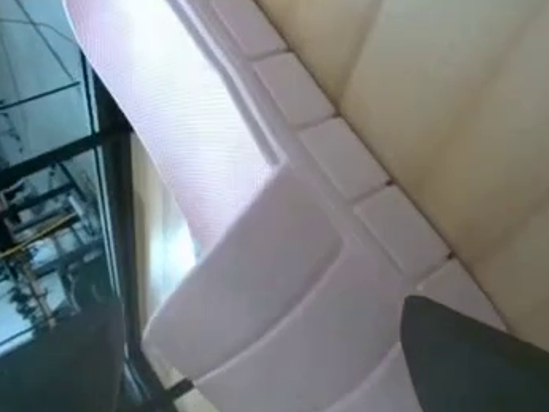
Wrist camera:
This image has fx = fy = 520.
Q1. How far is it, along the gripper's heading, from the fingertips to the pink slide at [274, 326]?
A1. 1.9 centimeters

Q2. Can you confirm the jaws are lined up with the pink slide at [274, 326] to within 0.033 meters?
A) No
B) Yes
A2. B

